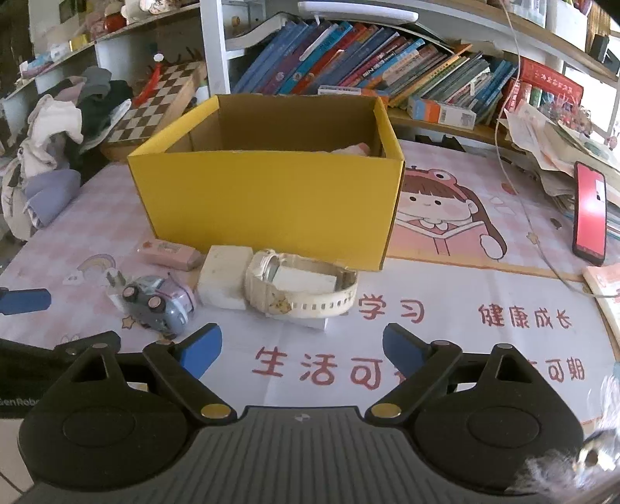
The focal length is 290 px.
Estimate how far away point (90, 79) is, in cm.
45.6
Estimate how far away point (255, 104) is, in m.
0.363
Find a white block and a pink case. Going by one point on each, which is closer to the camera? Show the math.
White block: at (224, 277), depth ≈ 23.3 cm
Pink case: at (168, 254), depth ≈ 27.0 cm
Comparison: 23.3 < 27.0
Closer: white block
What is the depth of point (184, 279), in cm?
26.8
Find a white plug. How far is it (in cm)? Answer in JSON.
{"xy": [114, 287], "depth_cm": 22.6}
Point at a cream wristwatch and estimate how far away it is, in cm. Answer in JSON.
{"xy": [302, 290], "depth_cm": 22.3}
